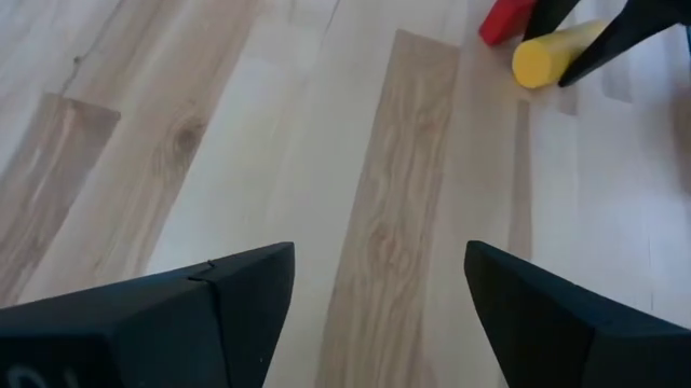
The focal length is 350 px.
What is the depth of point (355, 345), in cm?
16.7
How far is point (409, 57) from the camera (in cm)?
23.0
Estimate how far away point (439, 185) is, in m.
0.20
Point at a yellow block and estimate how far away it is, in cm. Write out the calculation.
Position in the image: (545, 54)
Endpoints: (554, 32), (566, 68)
Apparent size = sqrt((566 - 554)^2 + (68 - 32)^2) = 38 px
Actual size ≈ 2.4 cm
Depth = focal length * actual size / apparent size = 350 * 2.4 / 38 = 22.1 cm
